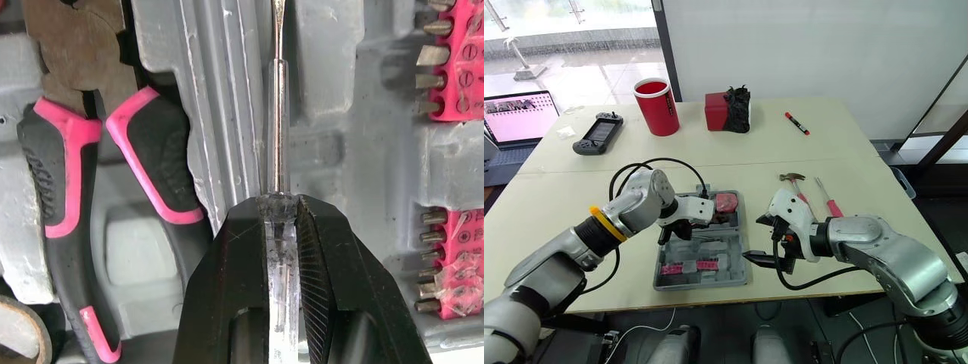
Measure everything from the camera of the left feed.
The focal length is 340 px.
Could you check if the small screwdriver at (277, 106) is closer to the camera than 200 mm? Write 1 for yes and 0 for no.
1
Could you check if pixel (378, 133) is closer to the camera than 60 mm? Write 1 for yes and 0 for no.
0
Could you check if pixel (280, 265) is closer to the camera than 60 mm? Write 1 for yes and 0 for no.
0
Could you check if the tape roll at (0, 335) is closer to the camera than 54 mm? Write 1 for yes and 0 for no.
0
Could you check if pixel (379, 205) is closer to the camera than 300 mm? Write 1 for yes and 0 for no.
1
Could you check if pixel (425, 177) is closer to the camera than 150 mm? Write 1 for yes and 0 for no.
1
